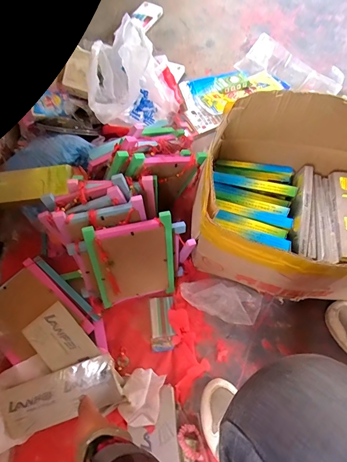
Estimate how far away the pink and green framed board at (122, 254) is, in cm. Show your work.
Edges: (89, 263), (173, 245)
True span ~ 16.6 cm
Apparent span = sqrt((173 - 89)**2 + (263 - 245)**2) = 86 px
Focal length ~ 320 px
Depth = focal length * true span / apparent span = 320 * 16.6 / 86 = 61.8 cm
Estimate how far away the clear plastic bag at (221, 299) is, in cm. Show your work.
Edges: (182, 283), (257, 315)
True span ~ 17.1 cm
Apparent span = sqrt((257 - 182)**2 + (315 - 283)**2) = 82 px
Depth = focal length * true span / apparent span = 320 * 17.1 / 82 = 66.7 cm
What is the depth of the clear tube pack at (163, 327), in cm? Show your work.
Edges: (161, 297), (164, 351)
True span ~ 11.4 cm
Apparent span = sqrt((164 - 161)**2 + (351 - 297)**2) = 54 px
Depth = focal length * true span / apparent span = 320 * 11.4 / 54 = 67.6 cm
